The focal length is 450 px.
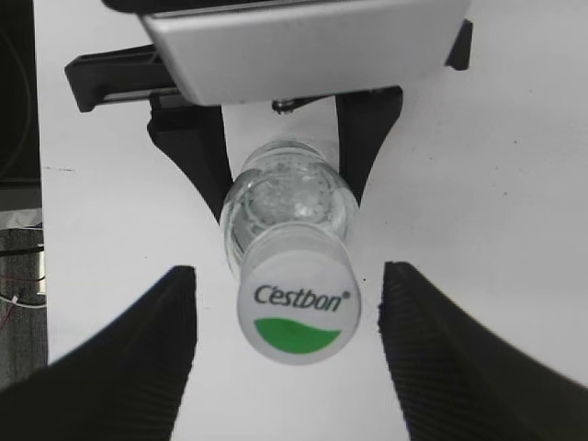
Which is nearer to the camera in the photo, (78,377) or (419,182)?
(78,377)

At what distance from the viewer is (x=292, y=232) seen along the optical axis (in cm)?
12.1

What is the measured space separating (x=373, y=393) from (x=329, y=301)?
23.1cm

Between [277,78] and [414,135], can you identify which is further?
[414,135]

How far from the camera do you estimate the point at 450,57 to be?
0.18 metres

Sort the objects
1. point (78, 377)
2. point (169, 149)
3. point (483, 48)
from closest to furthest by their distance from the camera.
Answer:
1. point (78, 377)
2. point (169, 149)
3. point (483, 48)

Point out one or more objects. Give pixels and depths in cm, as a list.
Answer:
- white cap (297,308): 11.2 cm

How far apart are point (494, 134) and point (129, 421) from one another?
26.7 centimetres

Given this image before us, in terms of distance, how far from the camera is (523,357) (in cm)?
7.6

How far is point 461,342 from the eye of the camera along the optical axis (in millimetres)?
80

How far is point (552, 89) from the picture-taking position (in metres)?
0.28

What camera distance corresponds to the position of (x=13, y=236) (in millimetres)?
976

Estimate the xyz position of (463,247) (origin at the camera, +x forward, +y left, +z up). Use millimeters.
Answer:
(294, -109, -29)

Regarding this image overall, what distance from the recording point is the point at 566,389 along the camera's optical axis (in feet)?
0.22

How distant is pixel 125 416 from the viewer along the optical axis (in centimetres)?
7.3

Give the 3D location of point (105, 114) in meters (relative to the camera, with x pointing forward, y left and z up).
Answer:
(0.270, 0.114, 0.053)

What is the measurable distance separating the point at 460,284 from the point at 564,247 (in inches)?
2.77

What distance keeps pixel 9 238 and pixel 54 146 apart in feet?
2.80
